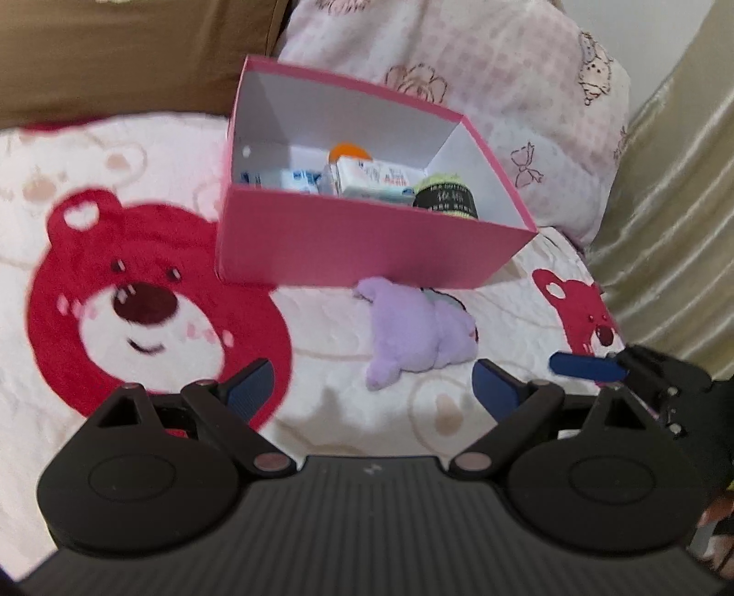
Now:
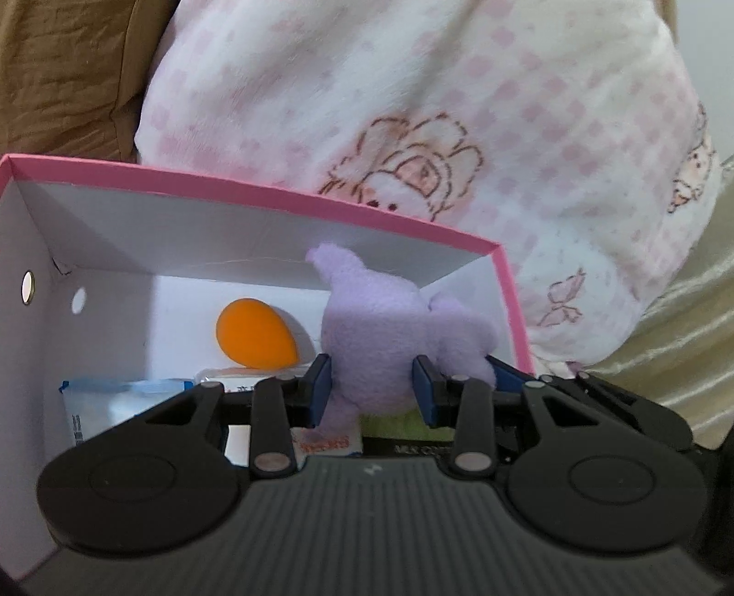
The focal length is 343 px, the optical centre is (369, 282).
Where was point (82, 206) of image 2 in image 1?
[274, 88]
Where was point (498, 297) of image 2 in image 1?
[469, 137]
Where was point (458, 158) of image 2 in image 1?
[433, 84]
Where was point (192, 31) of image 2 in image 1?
[299, 37]
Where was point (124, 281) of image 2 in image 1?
[273, 147]
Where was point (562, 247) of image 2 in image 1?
[511, 129]
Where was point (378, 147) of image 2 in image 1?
[394, 81]
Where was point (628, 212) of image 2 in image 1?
[548, 103]
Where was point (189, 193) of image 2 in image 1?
[327, 82]
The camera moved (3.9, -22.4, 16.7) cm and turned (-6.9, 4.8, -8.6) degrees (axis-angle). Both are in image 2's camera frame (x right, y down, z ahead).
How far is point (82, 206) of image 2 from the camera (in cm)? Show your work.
In image 1: (274, 88)
Lens distortion: too large to triangulate
Depth by eye ≈ 11.1 cm
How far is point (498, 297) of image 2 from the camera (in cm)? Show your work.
In image 1: (469, 137)
Lens distortion: too large to triangulate
Depth by eye ≈ 21.7 cm
